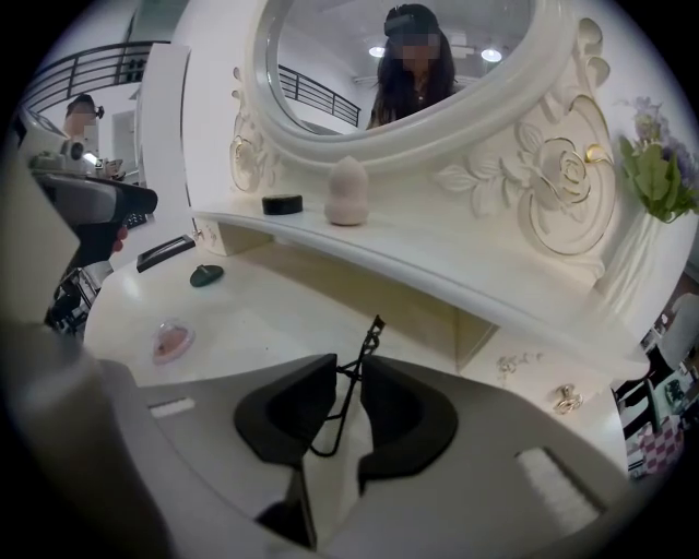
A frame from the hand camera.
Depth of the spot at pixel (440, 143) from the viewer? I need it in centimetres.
12.5 centimetres
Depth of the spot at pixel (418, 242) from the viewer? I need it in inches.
4.9 inches
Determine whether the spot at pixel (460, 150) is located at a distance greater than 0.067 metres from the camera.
yes
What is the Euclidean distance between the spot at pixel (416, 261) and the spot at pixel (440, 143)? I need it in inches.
5.3 inches
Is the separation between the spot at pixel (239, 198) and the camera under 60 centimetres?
yes
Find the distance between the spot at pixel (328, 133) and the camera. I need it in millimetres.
208 millimetres
